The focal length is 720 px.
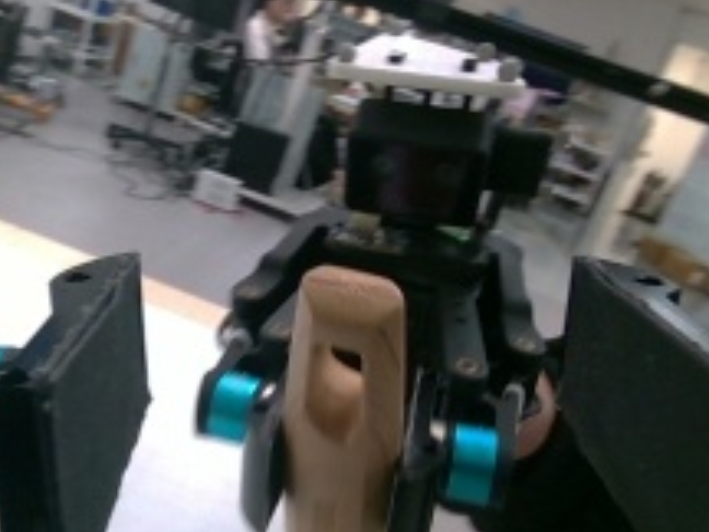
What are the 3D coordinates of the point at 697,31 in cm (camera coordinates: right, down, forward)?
(223.6, -154.1, 490.4)

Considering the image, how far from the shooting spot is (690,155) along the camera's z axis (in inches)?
190.60

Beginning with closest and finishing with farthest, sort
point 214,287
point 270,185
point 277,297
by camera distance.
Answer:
point 277,297
point 214,287
point 270,185

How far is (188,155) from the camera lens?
3.693 meters

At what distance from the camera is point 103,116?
13.703ft

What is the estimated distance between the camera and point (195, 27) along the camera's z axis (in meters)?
3.629

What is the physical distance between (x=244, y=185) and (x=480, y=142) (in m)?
3.330

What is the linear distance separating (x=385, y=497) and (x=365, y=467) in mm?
10

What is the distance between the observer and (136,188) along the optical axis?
3.074 m

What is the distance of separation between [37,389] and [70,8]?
16.269 feet

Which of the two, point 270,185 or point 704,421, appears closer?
point 704,421

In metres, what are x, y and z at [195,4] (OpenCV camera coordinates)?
(-0.817, -1.335, 3.587)

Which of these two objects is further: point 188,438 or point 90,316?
point 188,438

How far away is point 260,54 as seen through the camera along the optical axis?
3.697 meters

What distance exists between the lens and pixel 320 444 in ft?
0.428

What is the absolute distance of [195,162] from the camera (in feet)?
11.869

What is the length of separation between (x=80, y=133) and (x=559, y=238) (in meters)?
3.175

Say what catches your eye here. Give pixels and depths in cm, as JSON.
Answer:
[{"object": "handle", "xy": [343, 454], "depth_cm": 13.0}]
